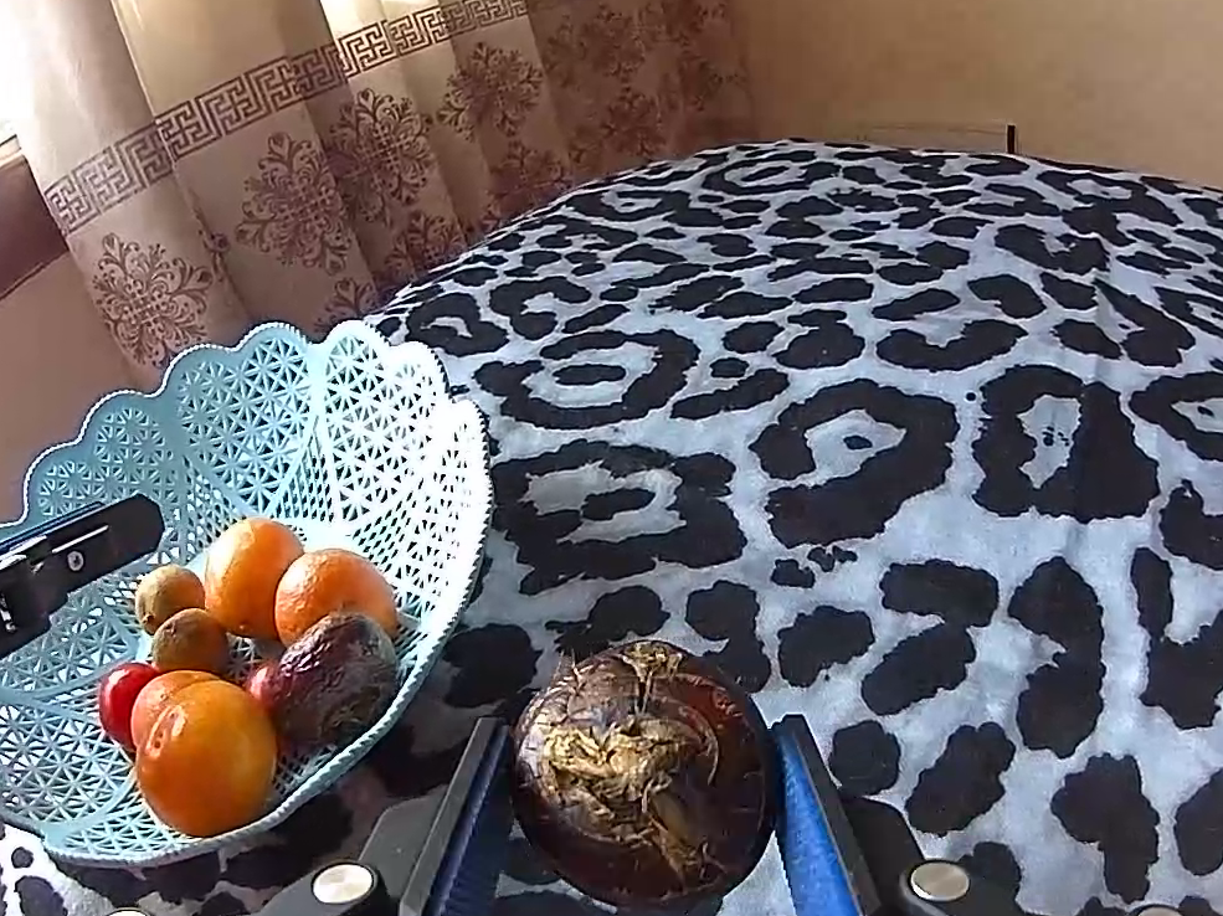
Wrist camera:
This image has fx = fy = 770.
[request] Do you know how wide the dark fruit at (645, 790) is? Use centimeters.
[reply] 3.9
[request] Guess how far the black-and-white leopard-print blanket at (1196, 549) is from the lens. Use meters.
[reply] 0.191
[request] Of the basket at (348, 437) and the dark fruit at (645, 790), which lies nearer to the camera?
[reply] dark fruit
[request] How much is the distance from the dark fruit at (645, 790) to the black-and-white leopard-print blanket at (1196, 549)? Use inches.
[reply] 7.7
